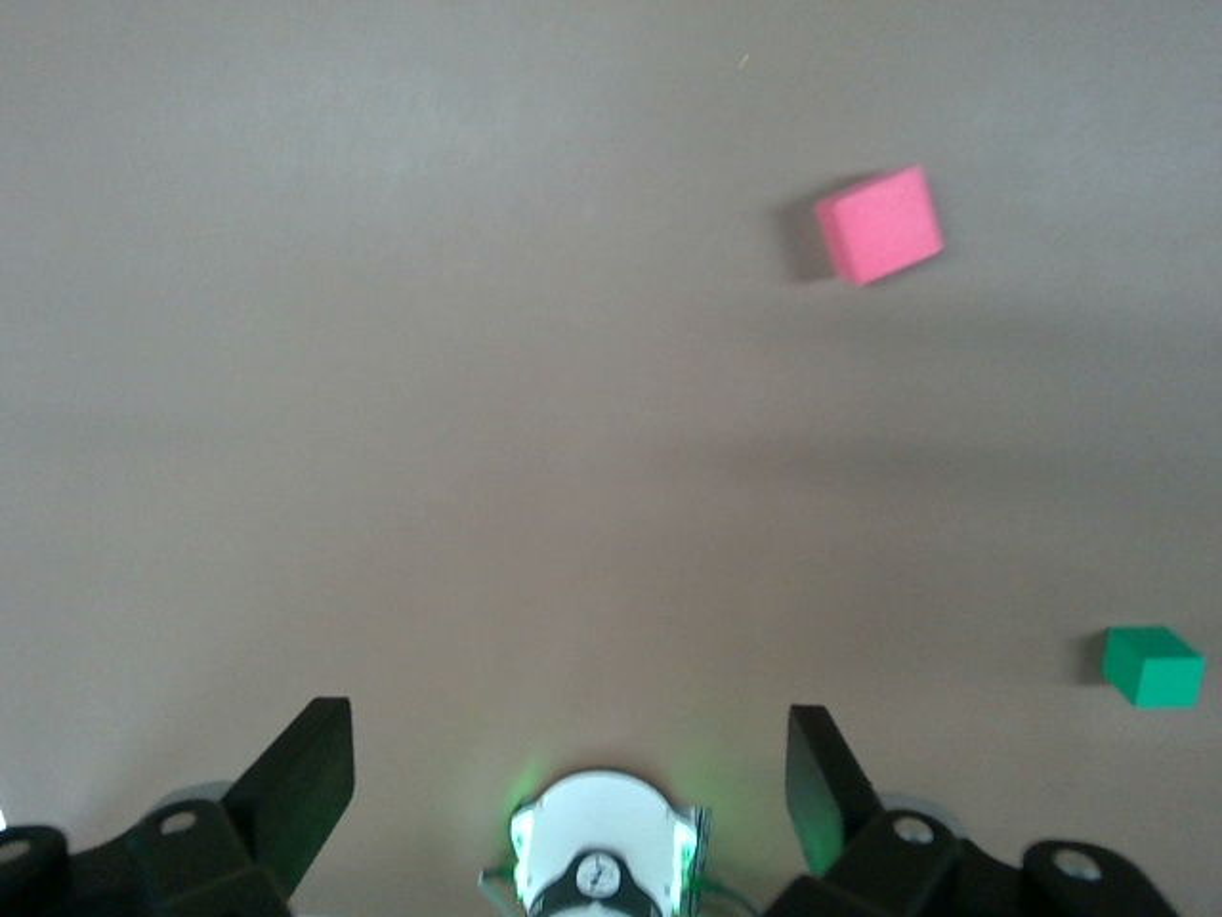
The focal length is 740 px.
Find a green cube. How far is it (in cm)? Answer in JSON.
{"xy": [1152, 667], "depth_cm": 61.5}
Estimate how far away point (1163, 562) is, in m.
0.635
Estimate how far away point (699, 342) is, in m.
0.590
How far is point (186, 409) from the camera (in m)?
0.626
